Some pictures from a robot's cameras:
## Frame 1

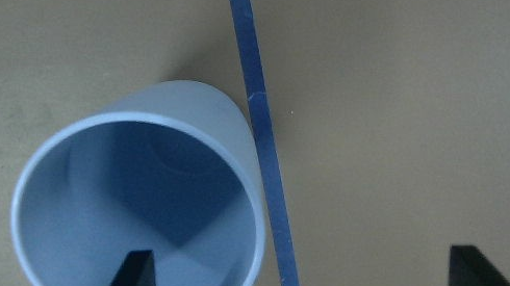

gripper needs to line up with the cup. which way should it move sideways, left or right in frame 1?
left
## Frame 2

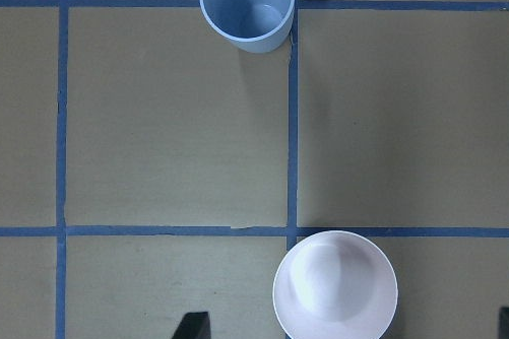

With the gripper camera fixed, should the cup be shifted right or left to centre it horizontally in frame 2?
left
